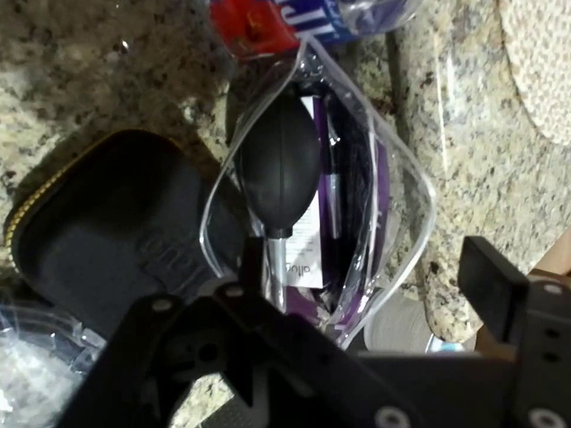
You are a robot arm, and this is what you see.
Q1. In three-dimensional space, how far apart are point column 337, row 360 and the black teardrop-bulbed baster seen at column 281, row 173? No need to be exact.
A1. 17 cm

Q2. hey which is further back, the black teardrop-bulbed baster seen at column 281, row 173 or point column 305, row 298
A2. point column 305, row 298

Q3. So how far away from us is point column 52, row 393 in this picture? No need to be exact.
A3. 24 cm

Q4. Where along the depth axis is point column 51, row 110, counting from the camera? No need to be exact.
A4. 24 cm

Q5. Can you tell how far point column 560, row 164 is from the camera? No need to be exact.
A5. 42 cm

Q6. How far away from the viewer does point column 348, row 49 sit? No need to be exact.
A6. 31 cm

